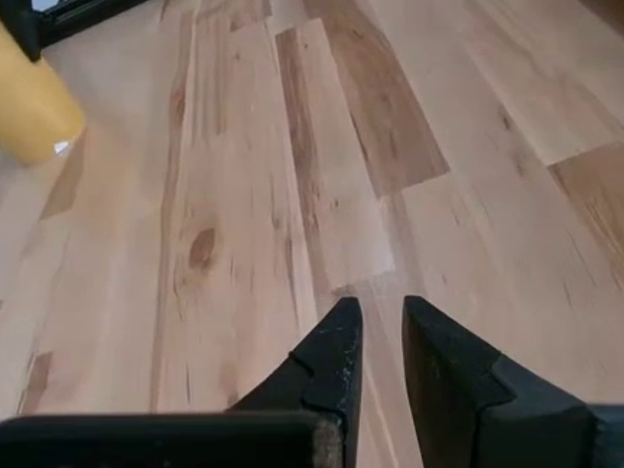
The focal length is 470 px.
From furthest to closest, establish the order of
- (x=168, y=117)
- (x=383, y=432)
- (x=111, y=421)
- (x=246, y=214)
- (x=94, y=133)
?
(x=94, y=133)
(x=168, y=117)
(x=246, y=214)
(x=383, y=432)
(x=111, y=421)

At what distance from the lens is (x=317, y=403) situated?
2.39 inches

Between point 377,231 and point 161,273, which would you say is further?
point 161,273

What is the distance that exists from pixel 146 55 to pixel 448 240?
1.334ft

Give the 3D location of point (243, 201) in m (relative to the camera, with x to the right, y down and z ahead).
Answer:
(-0.043, -0.021, 0.303)

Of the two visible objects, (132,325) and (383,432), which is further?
(132,325)

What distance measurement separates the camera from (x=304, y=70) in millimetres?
371

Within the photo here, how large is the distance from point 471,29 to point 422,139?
110mm

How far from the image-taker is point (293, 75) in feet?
1.216

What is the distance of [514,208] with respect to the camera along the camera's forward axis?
225 mm

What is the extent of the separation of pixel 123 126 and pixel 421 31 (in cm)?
26.5

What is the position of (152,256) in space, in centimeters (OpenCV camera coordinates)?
(-10.1, 1.4, 30.3)

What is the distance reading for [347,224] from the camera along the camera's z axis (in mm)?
259

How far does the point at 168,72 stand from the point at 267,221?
0.820 ft

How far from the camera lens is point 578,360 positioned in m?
0.174

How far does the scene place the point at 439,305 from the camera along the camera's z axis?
0.689ft

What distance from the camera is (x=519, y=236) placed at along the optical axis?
216mm

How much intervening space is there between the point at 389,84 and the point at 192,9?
31.6 centimetres

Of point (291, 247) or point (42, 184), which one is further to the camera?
point (42, 184)

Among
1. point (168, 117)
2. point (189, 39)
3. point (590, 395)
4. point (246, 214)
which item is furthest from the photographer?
point (189, 39)

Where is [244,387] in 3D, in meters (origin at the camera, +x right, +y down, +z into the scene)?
(-0.031, 0.073, 0.222)

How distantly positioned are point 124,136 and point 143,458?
414 millimetres

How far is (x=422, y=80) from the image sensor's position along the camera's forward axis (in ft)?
1.019
